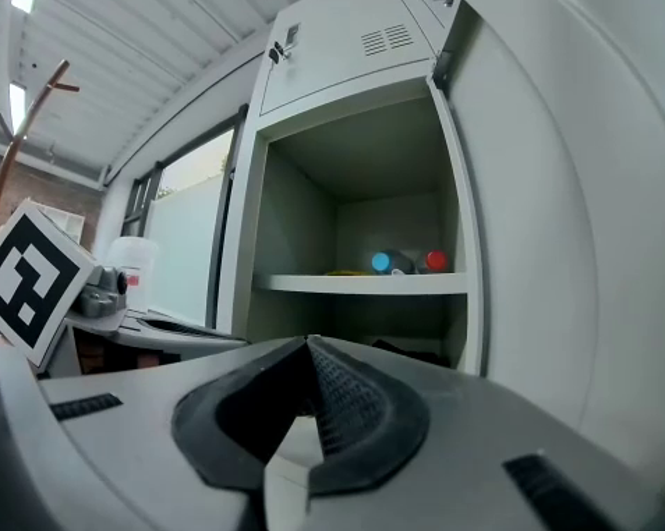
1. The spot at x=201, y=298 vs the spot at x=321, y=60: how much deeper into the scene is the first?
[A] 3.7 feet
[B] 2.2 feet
[A] 3.7 feet
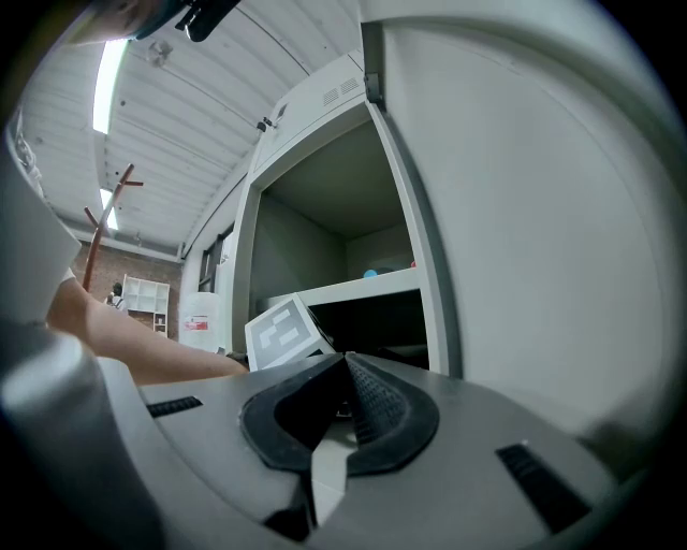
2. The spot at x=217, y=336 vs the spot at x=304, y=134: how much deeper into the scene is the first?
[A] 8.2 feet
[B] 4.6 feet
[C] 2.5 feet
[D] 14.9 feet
[C] 2.5 feet
